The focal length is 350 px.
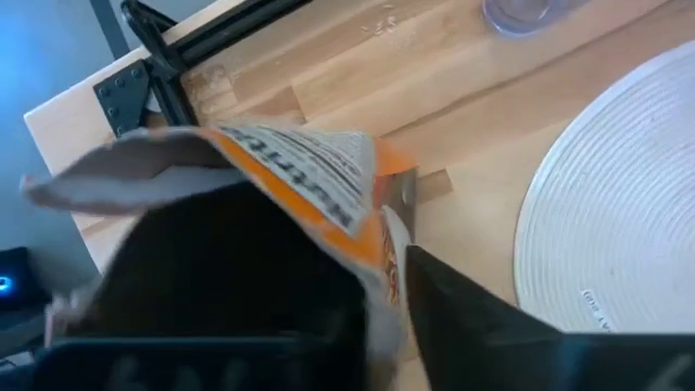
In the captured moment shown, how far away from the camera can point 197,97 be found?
0.346 meters

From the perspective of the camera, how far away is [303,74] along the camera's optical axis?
1.066 feet

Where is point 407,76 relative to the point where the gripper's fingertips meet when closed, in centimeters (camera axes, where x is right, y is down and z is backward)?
(4.0, -12.7, -20.0)

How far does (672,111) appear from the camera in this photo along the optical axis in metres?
0.278

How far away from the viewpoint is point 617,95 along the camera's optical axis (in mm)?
282

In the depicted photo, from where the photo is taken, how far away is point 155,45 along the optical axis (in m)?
0.308

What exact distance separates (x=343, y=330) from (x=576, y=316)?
1.110ft

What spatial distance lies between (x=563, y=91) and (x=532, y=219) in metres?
0.111

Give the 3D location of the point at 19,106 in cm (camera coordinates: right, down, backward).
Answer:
(-131.2, -36.3, -137.9)

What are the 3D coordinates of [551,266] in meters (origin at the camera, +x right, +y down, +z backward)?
(0.180, 0.061, -0.313)

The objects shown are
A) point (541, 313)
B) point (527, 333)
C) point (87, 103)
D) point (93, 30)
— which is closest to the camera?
point (527, 333)

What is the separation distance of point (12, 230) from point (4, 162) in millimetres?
288

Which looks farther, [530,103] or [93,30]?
[93,30]

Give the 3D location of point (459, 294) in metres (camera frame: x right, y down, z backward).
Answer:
(0.023, 0.020, -0.073)

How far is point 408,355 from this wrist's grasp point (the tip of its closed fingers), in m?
0.284

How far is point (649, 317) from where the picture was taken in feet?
1.003

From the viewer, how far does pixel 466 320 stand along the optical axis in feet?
0.203

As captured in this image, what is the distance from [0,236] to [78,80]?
2.567 feet

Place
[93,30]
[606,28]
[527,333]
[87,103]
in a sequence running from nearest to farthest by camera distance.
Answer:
1. [527,333]
2. [606,28]
3. [87,103]
4. [93,30]

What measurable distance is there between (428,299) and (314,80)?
28.3cm

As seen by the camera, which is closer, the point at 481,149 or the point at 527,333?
the point at 527,333

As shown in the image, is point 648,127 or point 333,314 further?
point 648,127

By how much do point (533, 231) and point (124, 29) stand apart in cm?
150.5

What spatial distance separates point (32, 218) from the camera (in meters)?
1.443

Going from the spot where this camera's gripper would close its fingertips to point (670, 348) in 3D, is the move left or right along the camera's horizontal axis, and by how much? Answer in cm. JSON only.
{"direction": "right", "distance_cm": 2.2}

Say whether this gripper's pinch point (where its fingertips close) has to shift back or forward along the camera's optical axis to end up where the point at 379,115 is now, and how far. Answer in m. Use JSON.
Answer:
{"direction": "forward", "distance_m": 0.210}

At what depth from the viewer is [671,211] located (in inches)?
11.40
